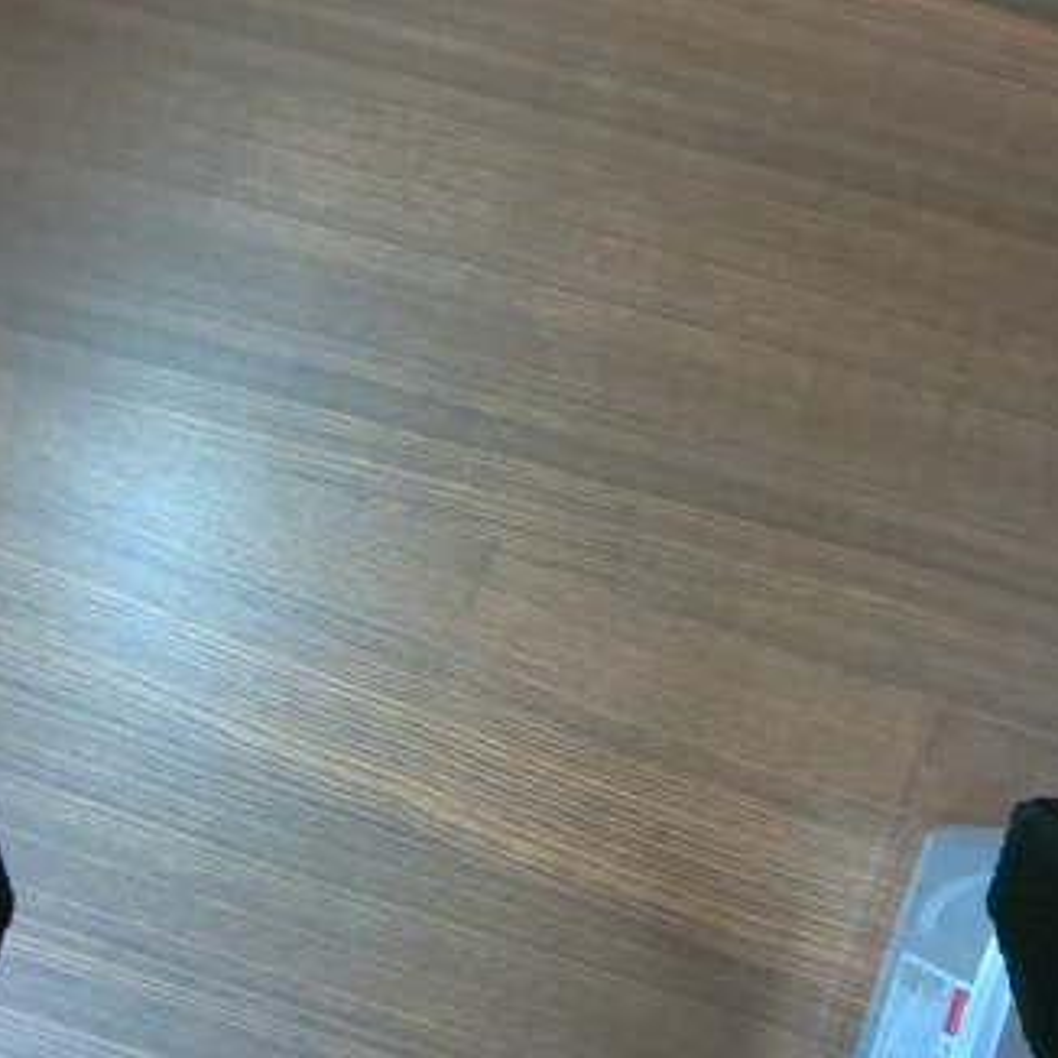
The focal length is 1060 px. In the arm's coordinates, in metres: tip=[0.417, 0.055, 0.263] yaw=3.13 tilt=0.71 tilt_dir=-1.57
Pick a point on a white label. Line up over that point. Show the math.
White label: at (929, 997)
Spot straight below the gripper: (509, 773)
Offset right in the picture ≈ 0.139 m
Offset up in the picture ≈ -0.070 m
Picture right, in the arm's axes = (cos(yaw), sin(yaw)) = (cos(3.13), sin(3.13)) = (-1.000, 0.012)
Picture up, in the arm's axes = (-sin(yaw), cos(yaw)) = (-0.012, -1.000)
Move = offset right * picture right + offset up * picture up = 0.139 * (-1.000, 0.012) + (-0.070) * (-0.012, -1.000) = (-0.138, 0.072) m
Target = tip + move = (0.417, 0.055) + (-0.138, 0.072) = (0.279, 0.127) m
Distance to move = sqrt((-0.138)^2 + 0.072^2) = 0.156 m
Already lined up (within 0.02 m)? 0.156 >= 0.02, so no
